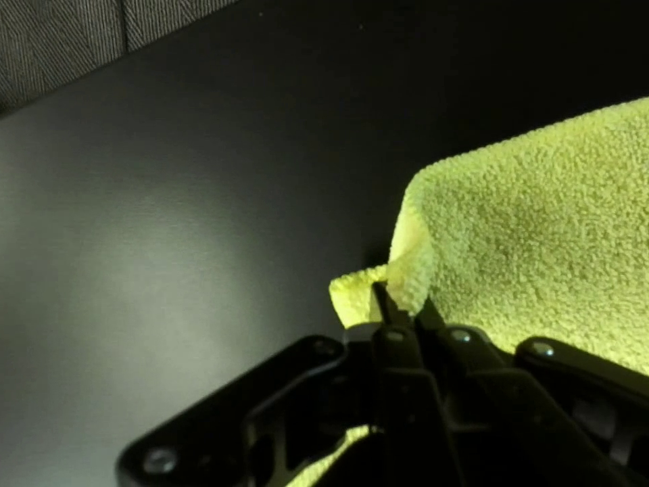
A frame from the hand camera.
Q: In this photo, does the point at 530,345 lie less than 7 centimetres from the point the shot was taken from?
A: no
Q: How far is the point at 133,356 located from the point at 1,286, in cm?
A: 7.3
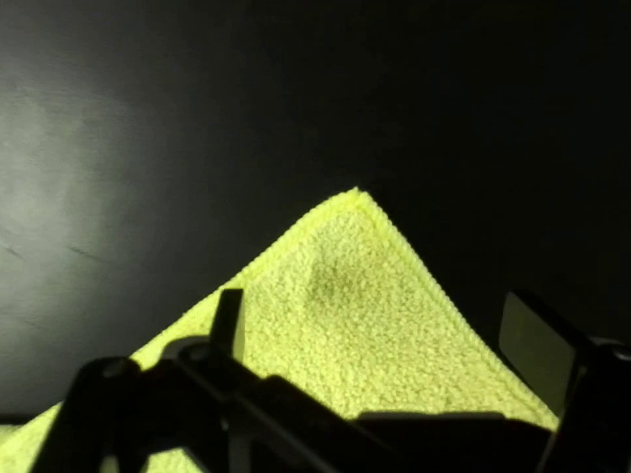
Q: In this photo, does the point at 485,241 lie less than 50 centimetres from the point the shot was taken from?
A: yes
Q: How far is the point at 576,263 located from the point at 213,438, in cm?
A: 15.1
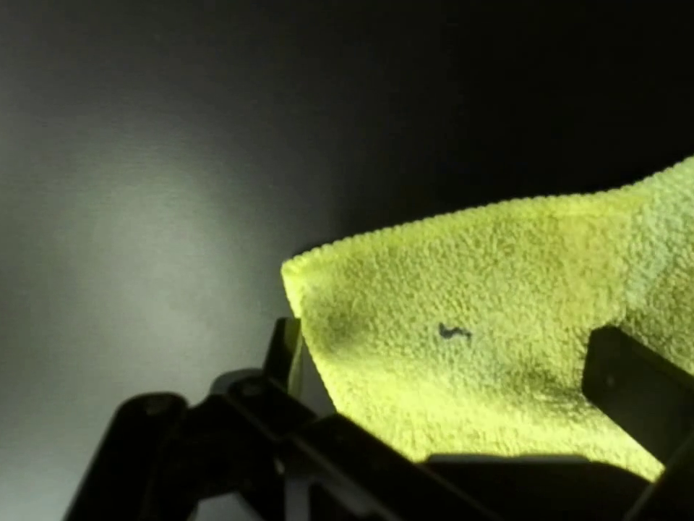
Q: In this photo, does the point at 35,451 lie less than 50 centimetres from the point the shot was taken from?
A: yes
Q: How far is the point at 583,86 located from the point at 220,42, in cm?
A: 9.9
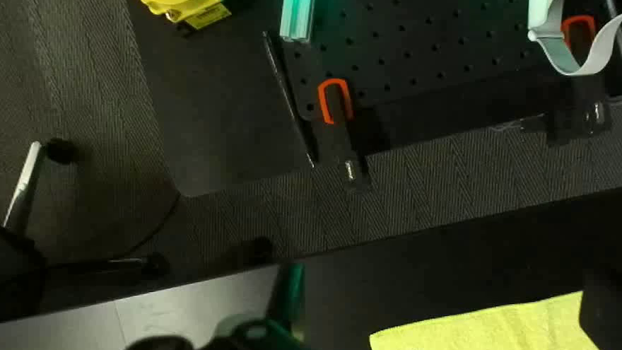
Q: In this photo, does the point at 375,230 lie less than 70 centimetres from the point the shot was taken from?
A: no
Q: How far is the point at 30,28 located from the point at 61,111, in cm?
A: 25.0
